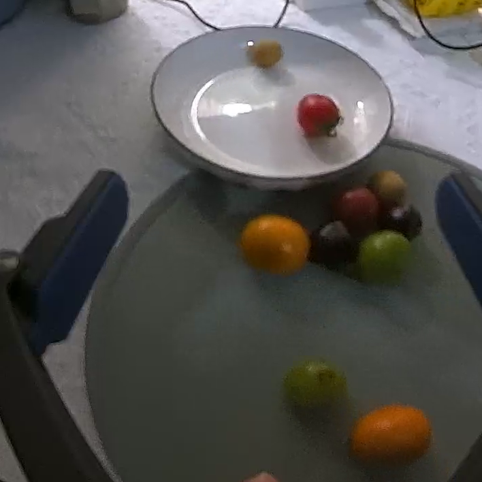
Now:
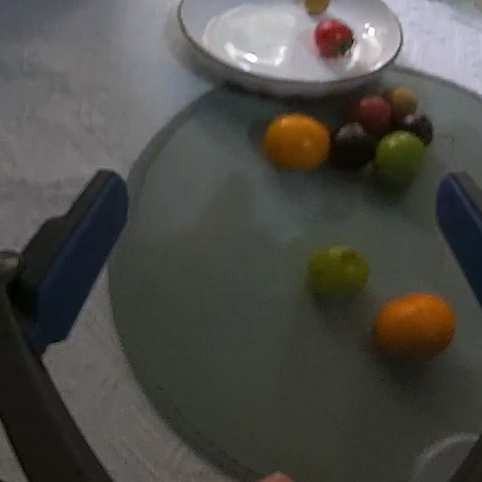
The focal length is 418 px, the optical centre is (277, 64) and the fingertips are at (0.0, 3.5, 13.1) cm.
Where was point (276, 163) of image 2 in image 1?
[252, 266]
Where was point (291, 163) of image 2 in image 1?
[269, 266]
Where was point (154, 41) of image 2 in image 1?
[128, 115]
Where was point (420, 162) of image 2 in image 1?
[406, 257]
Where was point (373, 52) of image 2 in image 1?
[360, 137]
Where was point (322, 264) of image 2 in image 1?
[299, 380]
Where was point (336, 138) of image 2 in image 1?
[317, 238]
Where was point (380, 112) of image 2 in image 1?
[365, 205]
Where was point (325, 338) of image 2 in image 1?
[303, 445]
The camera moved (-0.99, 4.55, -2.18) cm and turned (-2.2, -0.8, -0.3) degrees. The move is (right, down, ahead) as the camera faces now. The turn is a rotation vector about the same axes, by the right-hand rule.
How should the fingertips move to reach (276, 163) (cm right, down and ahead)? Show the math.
Match in image 1: (252, 266)
Lens distortion: too large to triangulate
Depth by eye ≈ 23.6 cm
Right of the camera = (x − centre x) × depth ÷ focal length = (276 − 277) × 23.6 ÷ 418 = -0.1 cm
Down from the camera = (y − centre y) × depth ÷ focal length = (163 − 64) × 23.6 ÷ 418 = 5.6 cm
From the fingertips = (right, down, depth) − fingertips = (-0.1, 5.6, 23.6) − (0.0, 3.5, 13.1) = (-0.1, 2.1, 10.5) cm
Would closing now pinch that exact spot? no
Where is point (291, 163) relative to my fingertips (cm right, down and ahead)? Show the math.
Match in image 1: (269, 266)
Lens distortion: too large to triangulate
Depth by eye ≈ 23.1 cm
Right of the camera = (x − centre x) × depth ÷ focal length = (291 − 277) × 23.1 ÷ 418 = 0.8 cm
Down from the camera = (y − centre y) × depth ÷ focal length = (163 − 64) × 23.1 ÷ 418 = 5.5 cm
From the fingertips = (right, down, depth) − fingertips = (0.8, 5.5, 23.1) − (0.0, 3.5, 13.1) = (0.8, 2.0, 10.0) cm
Would closing now pinch that exact spot? no
